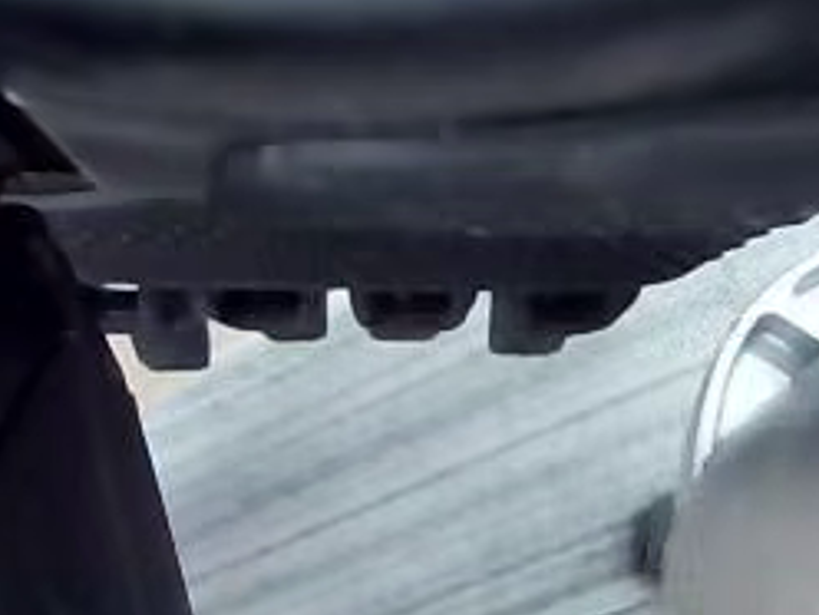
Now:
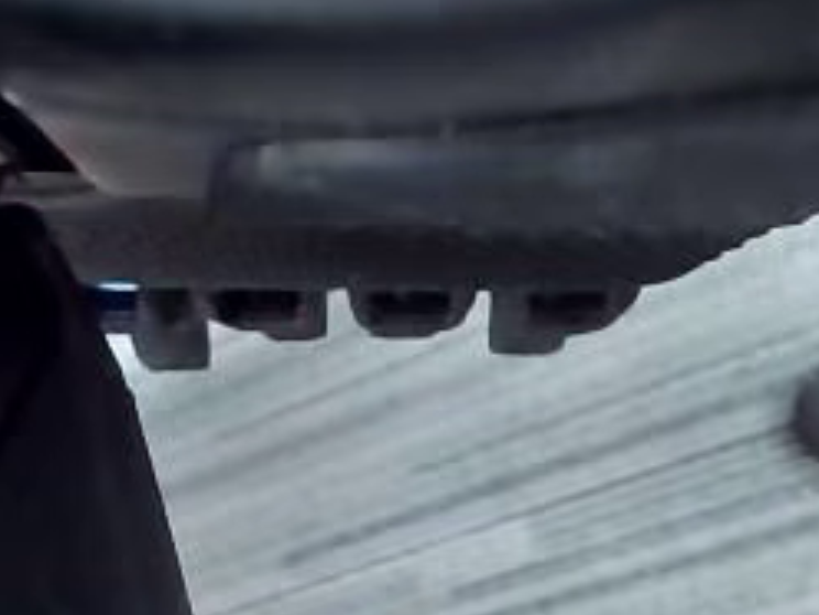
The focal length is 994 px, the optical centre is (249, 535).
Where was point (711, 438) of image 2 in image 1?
out of view
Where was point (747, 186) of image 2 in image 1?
on the gripper
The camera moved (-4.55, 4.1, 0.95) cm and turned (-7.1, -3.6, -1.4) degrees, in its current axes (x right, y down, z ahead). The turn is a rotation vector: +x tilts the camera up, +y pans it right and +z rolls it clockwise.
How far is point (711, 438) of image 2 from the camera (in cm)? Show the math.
Match in image 1: out of view, so can't triangulate
Depth ≈ 59.9 cm
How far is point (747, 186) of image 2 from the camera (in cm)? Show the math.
Match in image 1: it moves with the camera, so can't triangulate
Depth ≈ 6.0 cm
